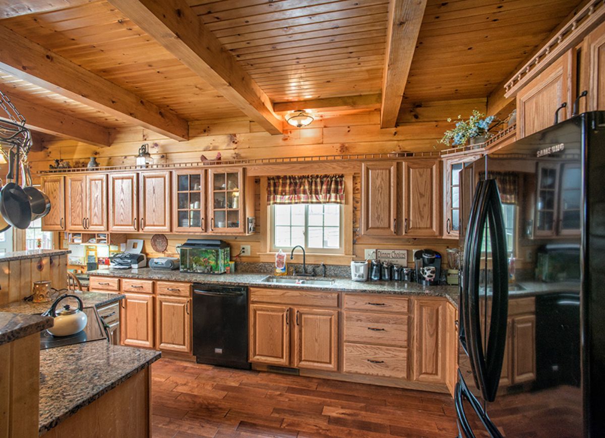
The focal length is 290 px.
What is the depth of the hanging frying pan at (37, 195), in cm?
183.8
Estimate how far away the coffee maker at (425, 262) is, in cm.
281.4
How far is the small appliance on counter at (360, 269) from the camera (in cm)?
296.9
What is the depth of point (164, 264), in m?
3.523
